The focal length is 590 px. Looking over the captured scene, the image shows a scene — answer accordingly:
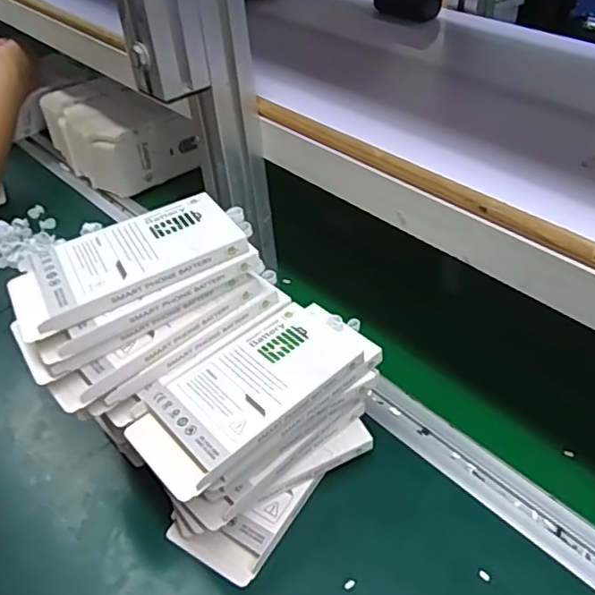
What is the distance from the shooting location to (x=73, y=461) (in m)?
0.50

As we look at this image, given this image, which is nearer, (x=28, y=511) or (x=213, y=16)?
(x=213, y=16)

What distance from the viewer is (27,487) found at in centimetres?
48.9

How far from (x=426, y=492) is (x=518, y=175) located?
15.02 inches

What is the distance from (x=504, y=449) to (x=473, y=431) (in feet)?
0.12

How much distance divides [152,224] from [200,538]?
0.23 metres

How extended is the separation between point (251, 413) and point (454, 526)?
177 mm

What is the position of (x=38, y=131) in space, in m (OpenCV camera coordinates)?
(-0.394, -0.256, 0.920)

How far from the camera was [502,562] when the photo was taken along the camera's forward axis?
409mm

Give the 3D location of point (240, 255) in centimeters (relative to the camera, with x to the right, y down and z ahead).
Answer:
(-3.9, -3.0, 41.4)

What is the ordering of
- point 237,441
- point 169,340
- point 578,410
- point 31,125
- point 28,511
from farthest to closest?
point 31,125, point 578,410, point 28,511, point 169,340, point 237,441

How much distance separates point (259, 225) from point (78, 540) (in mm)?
286

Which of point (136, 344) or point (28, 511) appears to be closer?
point (136, 344)

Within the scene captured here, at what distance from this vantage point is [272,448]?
0.41 m

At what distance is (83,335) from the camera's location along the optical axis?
381 mm

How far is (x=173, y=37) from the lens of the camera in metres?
0.40

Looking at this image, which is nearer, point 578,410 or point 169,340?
point 169,340

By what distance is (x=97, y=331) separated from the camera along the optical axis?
0.39 metres

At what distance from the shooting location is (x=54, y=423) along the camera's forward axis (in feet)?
1.75

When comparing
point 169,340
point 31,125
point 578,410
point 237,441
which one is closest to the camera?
point 237,441

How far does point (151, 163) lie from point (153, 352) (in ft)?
1.41

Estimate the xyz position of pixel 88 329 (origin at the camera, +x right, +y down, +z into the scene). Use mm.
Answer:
(-131, 20, 382)

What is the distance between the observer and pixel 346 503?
454mm
